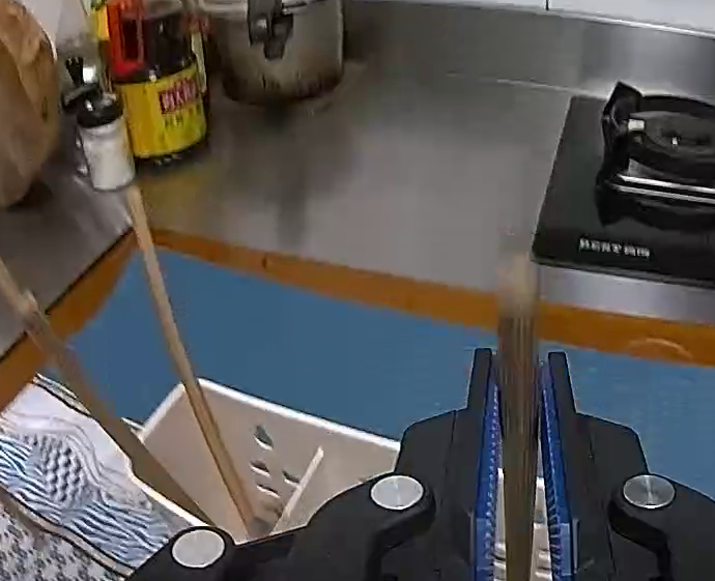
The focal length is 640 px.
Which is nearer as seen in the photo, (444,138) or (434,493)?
(434,493)

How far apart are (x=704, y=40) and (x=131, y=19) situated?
2.593 feet

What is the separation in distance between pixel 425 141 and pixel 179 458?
1.996 feet

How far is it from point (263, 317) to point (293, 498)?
264 mm

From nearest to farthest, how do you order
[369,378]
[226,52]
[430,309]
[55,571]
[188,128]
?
[55,571] → [369,378] → [430,309] → [188,128] → [226,52]

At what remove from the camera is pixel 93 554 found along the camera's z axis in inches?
14.30

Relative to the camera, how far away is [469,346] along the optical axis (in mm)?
464

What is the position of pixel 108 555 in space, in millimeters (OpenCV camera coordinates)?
(-167, 169, 364)

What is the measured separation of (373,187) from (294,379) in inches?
12.52

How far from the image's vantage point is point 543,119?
2.726ft

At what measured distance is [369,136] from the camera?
0.82m

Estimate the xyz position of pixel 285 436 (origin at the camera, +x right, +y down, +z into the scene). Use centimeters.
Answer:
(-3.3, 6.3, 27.4)

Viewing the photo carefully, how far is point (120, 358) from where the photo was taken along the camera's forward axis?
19.61 inches

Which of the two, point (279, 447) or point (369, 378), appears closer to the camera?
point (279, 447)

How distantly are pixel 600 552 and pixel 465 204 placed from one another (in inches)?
24.64

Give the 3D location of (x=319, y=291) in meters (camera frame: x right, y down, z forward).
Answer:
(-0.034, 0.001, 0.570)

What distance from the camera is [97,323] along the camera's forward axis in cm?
53.3

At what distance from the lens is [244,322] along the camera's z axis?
0.51 m

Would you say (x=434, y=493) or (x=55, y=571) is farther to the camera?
(x=55, y=571)

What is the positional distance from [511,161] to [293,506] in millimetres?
588

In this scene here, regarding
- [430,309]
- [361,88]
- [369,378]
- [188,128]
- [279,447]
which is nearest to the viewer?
[279,447]

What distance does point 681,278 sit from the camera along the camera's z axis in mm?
549

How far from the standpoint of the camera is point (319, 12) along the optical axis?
2.770 ft
